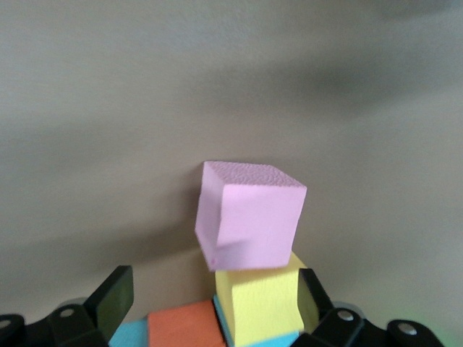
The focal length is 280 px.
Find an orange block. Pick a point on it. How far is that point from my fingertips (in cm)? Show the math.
Where the fingertips would meet: pixel (216, 282), depth ≈ 16.4 cm
Orange block: pixel (190, 325), depth ≈ 24.7 cm
Forward = object depth - fingertip depth = 24.7 - 16.4 = 8.3 cm
Right of the fingertips ≈ -2.8 cm
Down from the fingertips ≈ 7.0 cm
Total distance = sqrt(forward^2 + right^2 + down^2) = sqrt(8.3^2 + (-2.8)^2 + 7.0^2) = 11.2 cm
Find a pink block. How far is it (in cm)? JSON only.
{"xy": [251, 202], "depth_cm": 18.0}
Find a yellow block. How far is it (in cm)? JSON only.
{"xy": [257, 299], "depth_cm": 21.0}
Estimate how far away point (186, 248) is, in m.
0.247
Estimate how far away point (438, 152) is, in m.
0.299
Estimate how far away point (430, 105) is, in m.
0.275
